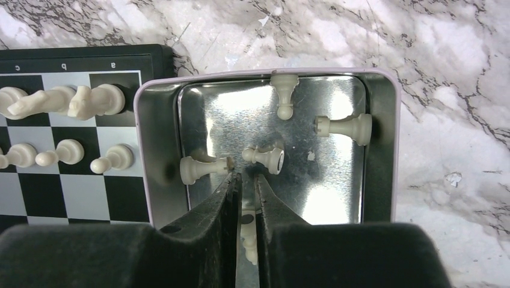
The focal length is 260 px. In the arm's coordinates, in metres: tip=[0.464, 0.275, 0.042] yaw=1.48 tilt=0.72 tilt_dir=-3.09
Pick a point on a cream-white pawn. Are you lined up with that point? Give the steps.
Cream-white pawn: pixel (68, 153)
Going straight down, the gripper lands at: (251, 170)
Offset right in the image ≈ -0.110 m
Offset up in the image ≈ 0.014 m
Image right, in the arm's axes = (cos(yaw), sin(yaw)) = (cos(1.48), sin(1.48)) = (0.091, 0.996)
Image up, in the arm's axes = (-sin(yaw), cos(yaw)) = (-0.996, 0.091)
Move = offset right × image right + offset up × image up = -0.110 × (0.091, 0.996) + 0.014 × (-0.996, 0.091) = (-0.024, -0.108) m
Goal = tip + move = (0.464, 0.275) + (-0.024, -0.108) = (0.440, 0.167) m
Length of the move = √((-0.024)² + (-0.108)²) = 0.111 m
Lined up (within 0.02 m)? 0.111 ≥ 0.02, so no
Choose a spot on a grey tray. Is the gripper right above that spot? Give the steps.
Grey tray: pixel (206, 115)
Going straight down, the gripper lands at: (251, 170)
Offset right in the image ≈ -0.028 m
Offset up in the image ≈ 0.035 m
Image right, in the arm's axes = (cos(yaw), sin(yaw)) = (cos(1.48), sin(1.48)) = (0.091, 0.996)
Image up, in the arm's axes = (-sin(yaw), cos(yaw)) = (-0.996, 0.091)
Move = offset right × image right + offset up × image up = -0.028 × (0.091, 0.996) + 0.035 × (-0.996, 0.091) = (-0.037, -0.025) m
Goal = tip + move = (0.464, 0.275) + (-0.037, -0.025) = (0.427, 0.250) m
Length of the move = √((-0.037)² + (-0.025)²) = 0.045 m
Lined up (within 0.02 m)? 0.045 ≥ 0.02, so no
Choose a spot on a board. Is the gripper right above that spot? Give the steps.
Board: pixel (55, 194)
Going straight down, the gripper lands at: (251, 170)
Offset right in the image ≈ -0.132 m
Offset up in the image ≈ -0.017 m
Image right, in the arm's axes = (cos(yaw), sin(yaw)) = (cos(1.48), sin(1.48)) = (0.091, 0.996)
Image up, in the arm's axes = (-sin(yaw), cos(yaw)) = (-0.996, 0.091)
Move = offset right × image right + offset up × image up = -0.132 × (0.091, 0.996) + (-0.017) × (-0.996, 0.091) = (0.005, -0.133) m
Goal = tip + move = (0.464, 0.275) + (0.005, -0.133) = (0.469, 0.142) m
Length of the move = √(0.005² + (-0.133)²) = 0.133 m
Lined up (within 0.02 m)? 0.133 ≥ 0.02, so no
